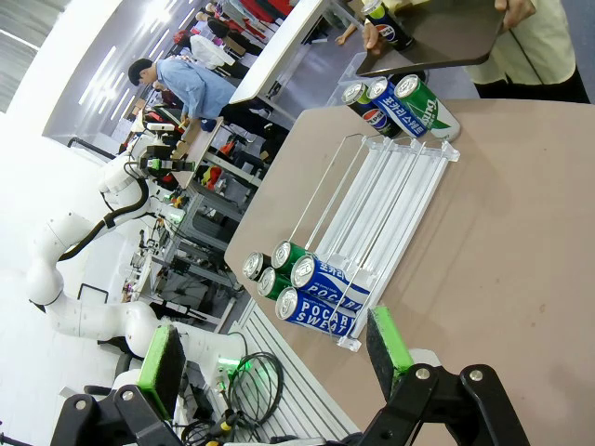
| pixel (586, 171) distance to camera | 12.8 in |
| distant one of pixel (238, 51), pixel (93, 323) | Pixel (238, 51) |
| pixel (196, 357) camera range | 38.3 in |
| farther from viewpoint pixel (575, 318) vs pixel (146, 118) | Pixel (146, 118) |
